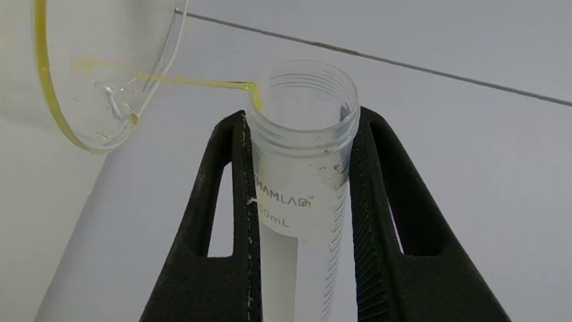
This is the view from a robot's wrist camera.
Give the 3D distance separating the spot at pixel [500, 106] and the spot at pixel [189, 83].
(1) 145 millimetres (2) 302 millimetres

2

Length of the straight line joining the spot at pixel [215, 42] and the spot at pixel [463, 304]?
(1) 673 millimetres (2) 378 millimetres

2

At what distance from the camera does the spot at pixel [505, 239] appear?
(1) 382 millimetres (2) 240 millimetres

1

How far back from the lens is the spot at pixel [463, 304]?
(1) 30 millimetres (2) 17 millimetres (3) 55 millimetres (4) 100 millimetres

4

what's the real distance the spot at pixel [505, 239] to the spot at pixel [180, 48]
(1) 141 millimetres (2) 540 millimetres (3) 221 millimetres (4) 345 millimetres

4

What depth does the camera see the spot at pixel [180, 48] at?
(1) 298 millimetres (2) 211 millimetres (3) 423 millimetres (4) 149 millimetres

3

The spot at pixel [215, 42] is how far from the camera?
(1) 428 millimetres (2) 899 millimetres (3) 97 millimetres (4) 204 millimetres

1

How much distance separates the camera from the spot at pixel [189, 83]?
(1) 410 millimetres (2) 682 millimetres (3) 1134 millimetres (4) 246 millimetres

1

